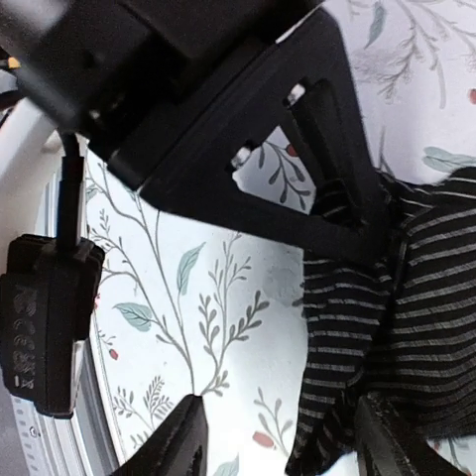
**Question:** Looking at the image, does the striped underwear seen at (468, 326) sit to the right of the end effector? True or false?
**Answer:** true

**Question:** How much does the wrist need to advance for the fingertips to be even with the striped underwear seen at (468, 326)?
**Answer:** approximately 1.7 centimeters

